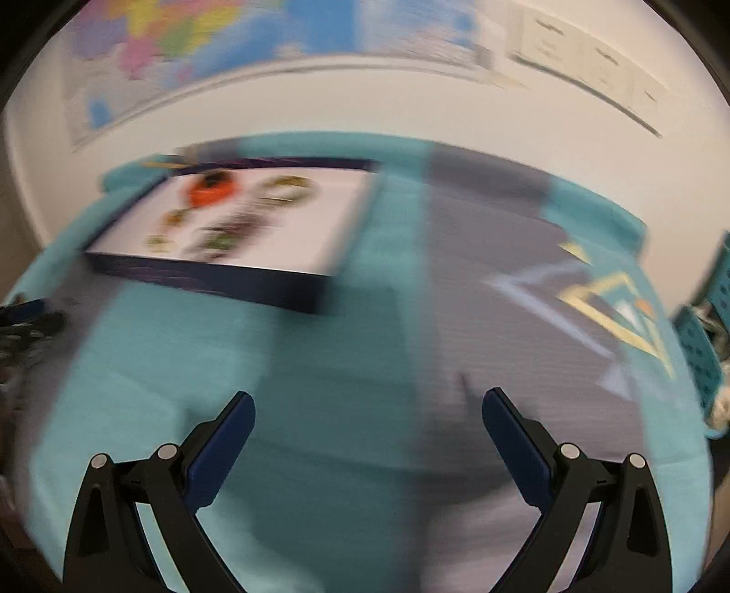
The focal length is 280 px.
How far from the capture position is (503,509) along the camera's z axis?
94 mm

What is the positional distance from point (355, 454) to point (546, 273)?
0.202 m

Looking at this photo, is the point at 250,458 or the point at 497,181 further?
the point at 497,181

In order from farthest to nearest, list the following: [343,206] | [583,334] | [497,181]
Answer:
[497,181], [343,206], [583,334]

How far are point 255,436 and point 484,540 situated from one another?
4.64 inches

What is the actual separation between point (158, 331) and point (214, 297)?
4.9 centimetres

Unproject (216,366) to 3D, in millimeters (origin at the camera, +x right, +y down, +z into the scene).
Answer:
(-85, 29, 141)

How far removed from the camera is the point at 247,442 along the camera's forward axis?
115 millimetres

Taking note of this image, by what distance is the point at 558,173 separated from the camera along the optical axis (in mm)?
273

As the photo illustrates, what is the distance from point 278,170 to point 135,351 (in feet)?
0.783

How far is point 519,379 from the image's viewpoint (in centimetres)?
13.9

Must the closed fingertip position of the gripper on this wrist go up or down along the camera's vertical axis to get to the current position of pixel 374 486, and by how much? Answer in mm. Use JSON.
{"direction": "down", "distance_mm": 38}

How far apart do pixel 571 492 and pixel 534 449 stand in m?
0.022

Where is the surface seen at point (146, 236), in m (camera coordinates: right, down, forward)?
(-0.241, -0.086, 0.226)

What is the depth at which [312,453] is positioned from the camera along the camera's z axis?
4.50 inches

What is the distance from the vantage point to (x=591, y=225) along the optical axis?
11.33 inches

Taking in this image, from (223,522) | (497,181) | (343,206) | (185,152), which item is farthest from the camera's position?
(185,152)

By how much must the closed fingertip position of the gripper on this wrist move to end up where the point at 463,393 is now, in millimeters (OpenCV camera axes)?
(49, 4, 5)

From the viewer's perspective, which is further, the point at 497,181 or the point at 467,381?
the point at 497,181

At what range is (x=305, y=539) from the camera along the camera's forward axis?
0.088 meters

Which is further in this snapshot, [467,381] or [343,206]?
[343,206]

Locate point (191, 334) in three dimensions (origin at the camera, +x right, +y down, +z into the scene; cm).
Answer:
(-11.2, 1.2, 15.4)

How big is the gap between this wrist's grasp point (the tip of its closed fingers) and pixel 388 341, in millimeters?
36

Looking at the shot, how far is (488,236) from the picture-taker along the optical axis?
0.739ft

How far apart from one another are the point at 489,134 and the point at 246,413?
14.66 inches

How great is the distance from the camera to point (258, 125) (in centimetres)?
30.8

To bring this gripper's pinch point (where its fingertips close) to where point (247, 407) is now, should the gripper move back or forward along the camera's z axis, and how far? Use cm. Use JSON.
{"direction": "back", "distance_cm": 2.7}
